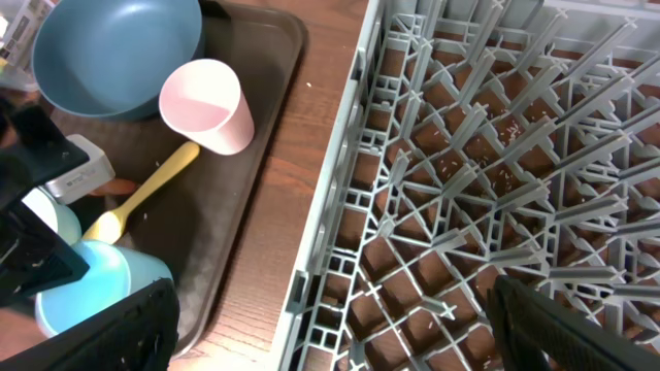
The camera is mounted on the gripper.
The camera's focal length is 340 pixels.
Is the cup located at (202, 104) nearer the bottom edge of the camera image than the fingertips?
No
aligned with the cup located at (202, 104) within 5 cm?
No
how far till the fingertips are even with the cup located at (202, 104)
26.7 cm
